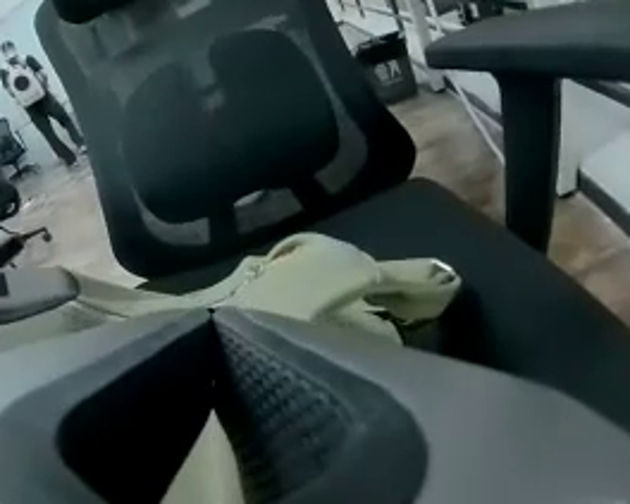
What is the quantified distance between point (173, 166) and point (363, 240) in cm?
28.3

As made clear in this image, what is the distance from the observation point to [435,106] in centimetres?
154.3

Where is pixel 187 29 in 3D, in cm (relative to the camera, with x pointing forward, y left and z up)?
(43.5, 18.0, 32.2)

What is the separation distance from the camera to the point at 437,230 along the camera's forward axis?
409 millimetres

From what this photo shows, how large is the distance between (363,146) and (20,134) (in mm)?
5390

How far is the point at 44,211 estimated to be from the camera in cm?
244.4

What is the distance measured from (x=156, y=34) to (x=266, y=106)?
8.35 inches

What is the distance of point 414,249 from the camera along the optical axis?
40.2 cm

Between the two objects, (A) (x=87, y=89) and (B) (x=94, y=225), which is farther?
(B) (x=94, y=225)

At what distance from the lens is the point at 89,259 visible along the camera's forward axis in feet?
5.151

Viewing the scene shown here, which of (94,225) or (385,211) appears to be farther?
(94,225)

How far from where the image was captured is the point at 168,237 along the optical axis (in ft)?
1.714

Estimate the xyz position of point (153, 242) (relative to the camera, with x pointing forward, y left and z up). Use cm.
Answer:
(52.2, 24.2, 0.5)

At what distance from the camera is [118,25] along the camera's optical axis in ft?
1.402

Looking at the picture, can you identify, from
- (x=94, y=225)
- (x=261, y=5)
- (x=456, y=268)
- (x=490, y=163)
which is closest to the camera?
(x=456, y=268)

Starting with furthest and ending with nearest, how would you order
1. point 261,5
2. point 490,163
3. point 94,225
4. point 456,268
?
1. point 94,225
2. point 490,163
3. point 261,5
4. point 456,268

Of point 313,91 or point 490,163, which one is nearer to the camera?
point 313,91

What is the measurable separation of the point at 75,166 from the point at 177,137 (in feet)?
12.457

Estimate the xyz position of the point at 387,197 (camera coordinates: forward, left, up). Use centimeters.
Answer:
(49.7, -9.9, 7.1)

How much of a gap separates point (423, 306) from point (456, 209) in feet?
0.558

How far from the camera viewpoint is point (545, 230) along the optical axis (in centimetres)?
33.1

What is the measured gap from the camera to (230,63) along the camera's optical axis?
0.448 meters

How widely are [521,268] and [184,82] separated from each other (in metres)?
0.467
